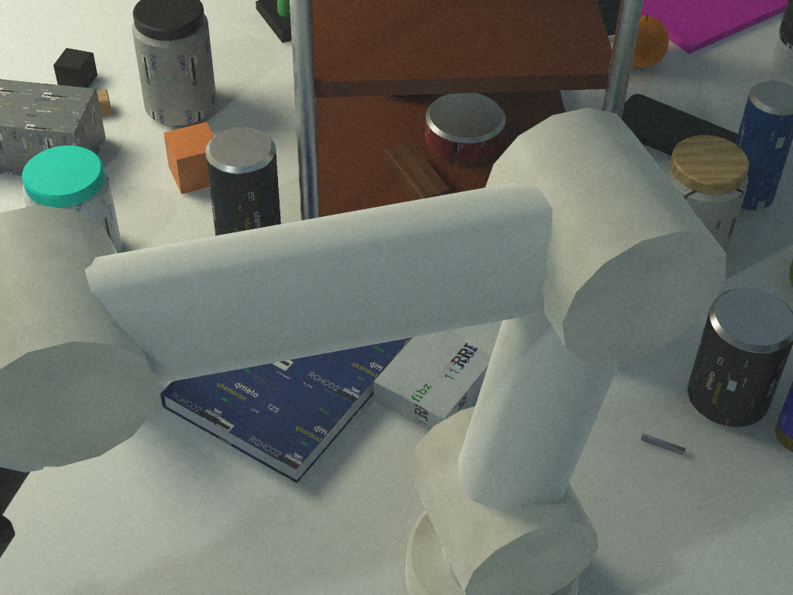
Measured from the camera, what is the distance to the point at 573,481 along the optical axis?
3.583ft

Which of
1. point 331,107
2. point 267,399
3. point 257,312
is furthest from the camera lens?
point 331,107

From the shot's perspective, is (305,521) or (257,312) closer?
(257,312)

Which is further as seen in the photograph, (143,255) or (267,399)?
(267,399)

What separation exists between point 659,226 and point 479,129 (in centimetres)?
64.8

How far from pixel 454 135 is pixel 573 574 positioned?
1.762 feet

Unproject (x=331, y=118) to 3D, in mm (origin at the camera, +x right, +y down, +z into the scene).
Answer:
(-72, -195, 1394)

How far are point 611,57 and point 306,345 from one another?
1.744 ft

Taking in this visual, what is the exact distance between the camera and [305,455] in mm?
1082

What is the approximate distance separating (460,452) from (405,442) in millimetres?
194

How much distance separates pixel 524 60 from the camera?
1.165 meters

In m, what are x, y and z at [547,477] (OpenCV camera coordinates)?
(0.103, 0.123, 0.867)

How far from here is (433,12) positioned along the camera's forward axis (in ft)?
3.989

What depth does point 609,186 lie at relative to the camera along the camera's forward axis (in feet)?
2.365

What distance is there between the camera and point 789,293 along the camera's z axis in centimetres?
124.9

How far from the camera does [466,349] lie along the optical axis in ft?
3.788

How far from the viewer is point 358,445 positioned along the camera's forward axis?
1114 mm

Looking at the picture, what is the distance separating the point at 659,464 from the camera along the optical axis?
1106mm

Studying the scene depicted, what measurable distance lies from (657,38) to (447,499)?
0.742 m

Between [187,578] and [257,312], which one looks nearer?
[257,312]

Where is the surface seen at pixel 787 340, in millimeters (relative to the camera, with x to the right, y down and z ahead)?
(326, 36, 1061)

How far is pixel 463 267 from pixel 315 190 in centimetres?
51.9

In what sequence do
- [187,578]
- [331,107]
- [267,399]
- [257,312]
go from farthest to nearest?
[331,107]
[267,399]
[187,578]
[257,312]
